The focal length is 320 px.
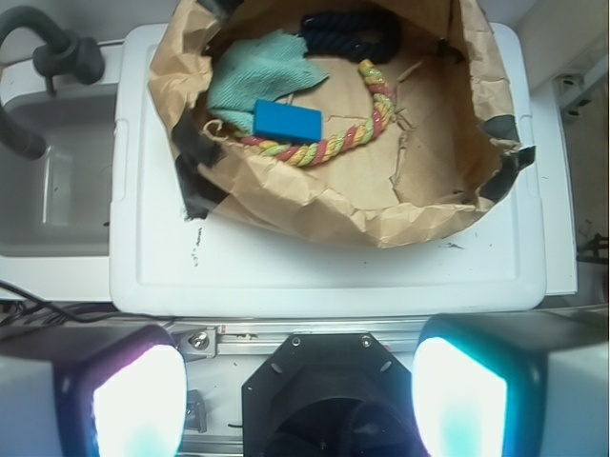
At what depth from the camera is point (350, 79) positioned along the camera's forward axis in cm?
32.4

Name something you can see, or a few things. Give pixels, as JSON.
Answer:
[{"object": "grey tub", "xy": [47, 181]}, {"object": "blue block", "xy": [287, 121]}]

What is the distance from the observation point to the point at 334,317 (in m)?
0.33
